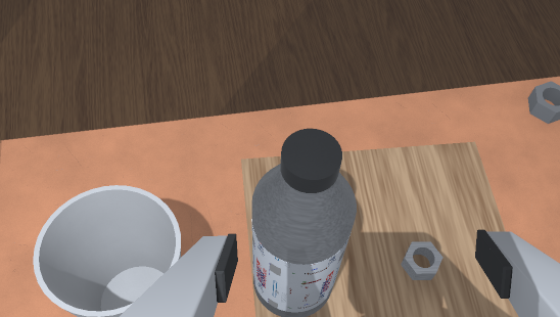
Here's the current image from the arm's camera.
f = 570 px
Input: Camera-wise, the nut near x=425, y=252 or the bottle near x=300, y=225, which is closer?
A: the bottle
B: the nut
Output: A: the bottle
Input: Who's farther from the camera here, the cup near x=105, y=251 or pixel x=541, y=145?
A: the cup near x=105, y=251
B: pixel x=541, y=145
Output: B: pixel x=541, y=145
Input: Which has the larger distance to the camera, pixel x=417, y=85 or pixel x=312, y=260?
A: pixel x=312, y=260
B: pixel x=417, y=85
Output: B: pixel x=417, y=85
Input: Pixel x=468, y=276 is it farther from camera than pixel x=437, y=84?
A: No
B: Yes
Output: A: No
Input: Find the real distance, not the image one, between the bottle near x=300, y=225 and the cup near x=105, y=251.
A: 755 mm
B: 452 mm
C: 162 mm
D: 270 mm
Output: C: 162 mm
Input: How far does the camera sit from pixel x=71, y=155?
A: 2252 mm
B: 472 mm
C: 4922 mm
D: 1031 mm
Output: B: 472 mm
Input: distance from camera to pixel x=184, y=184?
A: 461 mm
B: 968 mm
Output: A: 461 mm
